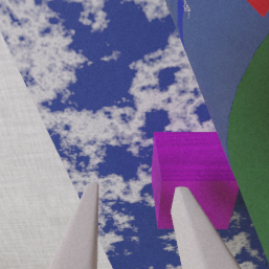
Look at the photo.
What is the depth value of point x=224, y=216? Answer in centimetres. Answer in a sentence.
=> The depth is 18.4 centimeters.
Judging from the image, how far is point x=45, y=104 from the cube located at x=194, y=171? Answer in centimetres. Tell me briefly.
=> Estimated: 8.0 centimeters.
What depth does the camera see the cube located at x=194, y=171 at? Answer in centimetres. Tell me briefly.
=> About 17.2 centimeters from the camera.
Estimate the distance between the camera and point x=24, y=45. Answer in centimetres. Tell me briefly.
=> Estimated at 15.5 centimeters.
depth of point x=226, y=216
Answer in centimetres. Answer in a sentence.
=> That's 18.4 centimeters.
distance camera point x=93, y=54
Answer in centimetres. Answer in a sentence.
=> The camera is 16.1 centimeters from point x=93, y=54.
